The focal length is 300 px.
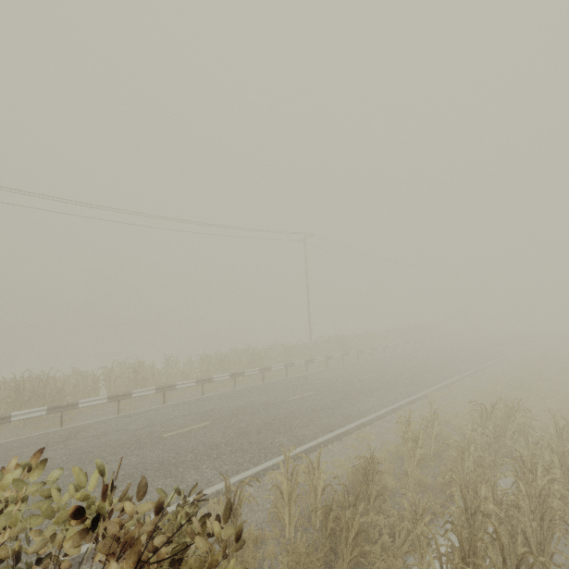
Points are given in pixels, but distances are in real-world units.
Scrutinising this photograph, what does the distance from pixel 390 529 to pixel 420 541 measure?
1007 mm

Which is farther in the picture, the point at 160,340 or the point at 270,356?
the point at 160,340

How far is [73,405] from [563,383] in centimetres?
2538

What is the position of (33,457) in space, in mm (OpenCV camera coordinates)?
(-2310, 1598, 2715)

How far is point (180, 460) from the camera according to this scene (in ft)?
28.7

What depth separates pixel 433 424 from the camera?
9.44m

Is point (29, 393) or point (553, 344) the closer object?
point (29, 393)

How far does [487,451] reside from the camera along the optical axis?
8610 mm

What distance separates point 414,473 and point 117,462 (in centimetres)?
824

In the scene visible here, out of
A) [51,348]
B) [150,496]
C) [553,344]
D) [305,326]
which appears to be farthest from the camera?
[305,326]

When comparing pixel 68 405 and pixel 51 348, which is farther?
pixel 51 348

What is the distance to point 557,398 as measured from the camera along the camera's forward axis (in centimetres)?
1435

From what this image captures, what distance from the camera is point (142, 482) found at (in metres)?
2.46

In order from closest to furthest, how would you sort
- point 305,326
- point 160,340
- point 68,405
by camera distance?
point 68,405 < point 160,340 < point 305,326

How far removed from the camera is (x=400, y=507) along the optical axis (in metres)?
7.17

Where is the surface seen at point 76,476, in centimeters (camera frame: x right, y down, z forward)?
(-146, 136, 208)

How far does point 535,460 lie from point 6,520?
9.69 meters

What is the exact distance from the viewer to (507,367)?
868 inches

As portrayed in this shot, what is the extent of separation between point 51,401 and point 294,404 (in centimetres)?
1065

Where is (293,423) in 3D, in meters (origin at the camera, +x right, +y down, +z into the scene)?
(0.35, 5.37, 11.46)
